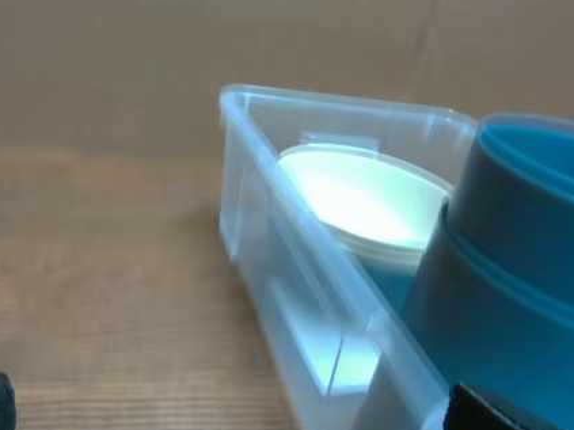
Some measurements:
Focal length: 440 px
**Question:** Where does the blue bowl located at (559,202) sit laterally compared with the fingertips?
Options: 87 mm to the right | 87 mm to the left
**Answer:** 87 mm to the right

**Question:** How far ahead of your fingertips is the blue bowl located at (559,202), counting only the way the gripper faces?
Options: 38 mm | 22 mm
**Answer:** 38 mm

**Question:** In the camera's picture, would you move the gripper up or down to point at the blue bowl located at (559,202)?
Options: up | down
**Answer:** up

